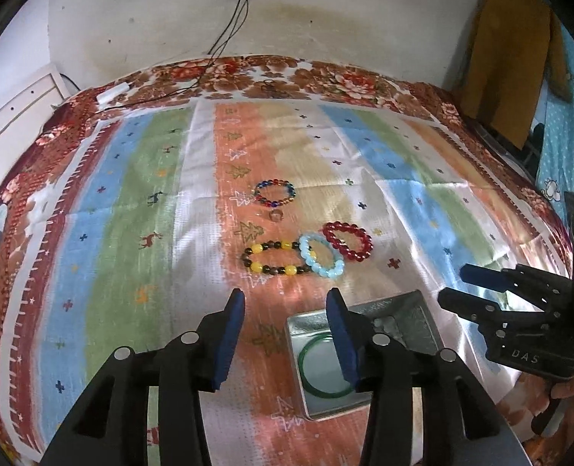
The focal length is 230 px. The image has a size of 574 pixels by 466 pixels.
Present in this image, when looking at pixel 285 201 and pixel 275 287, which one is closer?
pixel 275 287

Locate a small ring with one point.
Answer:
[276, 216]

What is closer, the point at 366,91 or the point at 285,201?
the point at 285,201

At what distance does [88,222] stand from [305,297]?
36.4 cm

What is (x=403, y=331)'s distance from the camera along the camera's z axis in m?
0.224

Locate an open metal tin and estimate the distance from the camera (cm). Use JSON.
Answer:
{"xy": [407, 310], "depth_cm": 21.8}

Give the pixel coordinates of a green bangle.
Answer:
(311,387)

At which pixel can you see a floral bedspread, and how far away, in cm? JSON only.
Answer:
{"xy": [319, 78], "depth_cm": 78.9}

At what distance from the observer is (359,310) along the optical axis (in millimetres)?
204

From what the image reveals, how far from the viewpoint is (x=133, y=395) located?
0.048m

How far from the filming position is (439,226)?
37.9 centimetres

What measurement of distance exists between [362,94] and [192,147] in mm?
726

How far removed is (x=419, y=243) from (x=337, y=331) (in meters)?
0.325

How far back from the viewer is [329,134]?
1.754 ft

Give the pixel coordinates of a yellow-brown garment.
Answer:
(509,63)

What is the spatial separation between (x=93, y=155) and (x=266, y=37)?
807mm

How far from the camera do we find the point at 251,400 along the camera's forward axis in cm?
18.2

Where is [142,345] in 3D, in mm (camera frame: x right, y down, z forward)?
(-155, 120, 194)

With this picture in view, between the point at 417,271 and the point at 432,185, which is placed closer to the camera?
the point at 417,271

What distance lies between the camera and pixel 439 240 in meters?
0.357

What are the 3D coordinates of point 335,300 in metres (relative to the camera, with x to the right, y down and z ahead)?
(0.023, 0.032, 0.106)

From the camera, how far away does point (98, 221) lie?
291mm

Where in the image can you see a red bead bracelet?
[348, 240]
